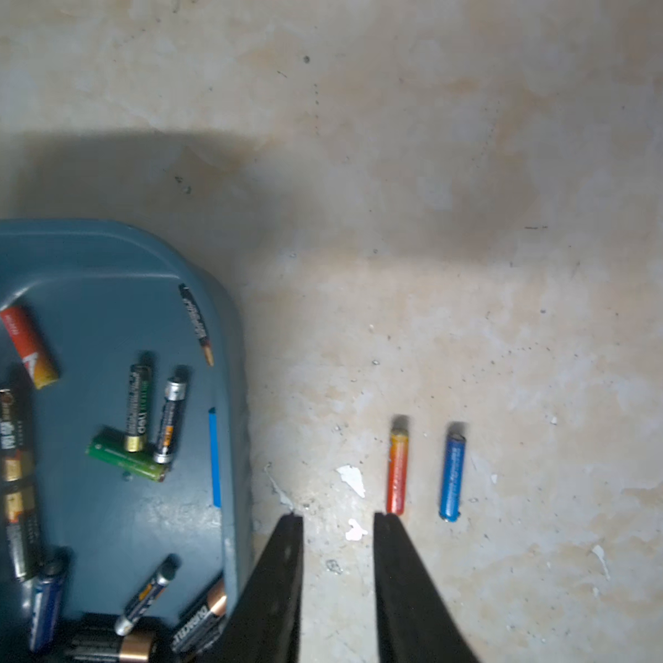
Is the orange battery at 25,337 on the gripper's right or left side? left
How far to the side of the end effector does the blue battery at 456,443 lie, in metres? 0.070 right
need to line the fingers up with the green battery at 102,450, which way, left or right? left
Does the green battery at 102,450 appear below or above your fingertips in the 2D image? above
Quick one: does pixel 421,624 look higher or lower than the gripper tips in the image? lower
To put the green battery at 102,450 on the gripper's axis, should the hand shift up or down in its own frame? down
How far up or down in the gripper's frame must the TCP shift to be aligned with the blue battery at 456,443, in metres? 0.051 down
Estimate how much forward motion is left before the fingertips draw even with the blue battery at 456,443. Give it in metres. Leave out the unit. 0.087
